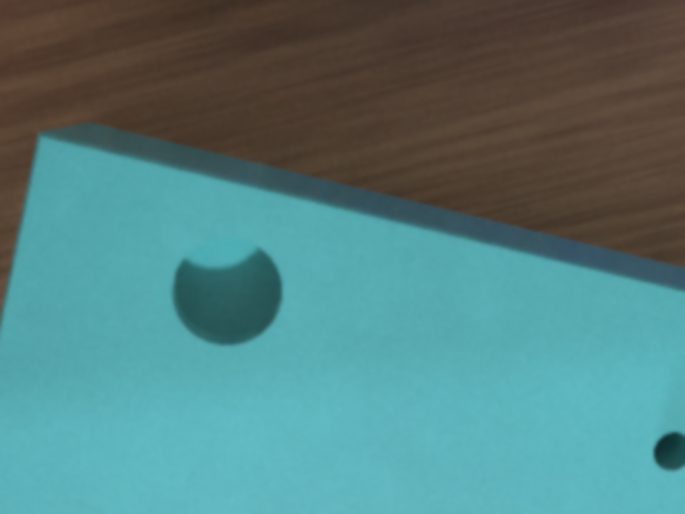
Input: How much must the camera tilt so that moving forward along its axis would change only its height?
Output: 12 deg.
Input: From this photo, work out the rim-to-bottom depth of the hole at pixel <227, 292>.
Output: 5 mm.
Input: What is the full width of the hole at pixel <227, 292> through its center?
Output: 15 mm.
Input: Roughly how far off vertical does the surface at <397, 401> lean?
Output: 90 deg.
